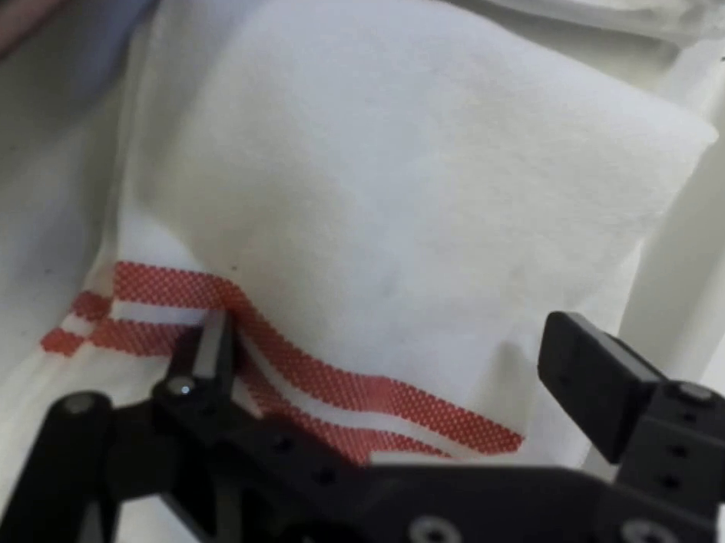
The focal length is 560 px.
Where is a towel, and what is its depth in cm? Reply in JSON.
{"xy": [402, 189], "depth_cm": 14.5}
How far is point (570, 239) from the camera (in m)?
0.15
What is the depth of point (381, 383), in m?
0.15
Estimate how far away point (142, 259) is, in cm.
14.4
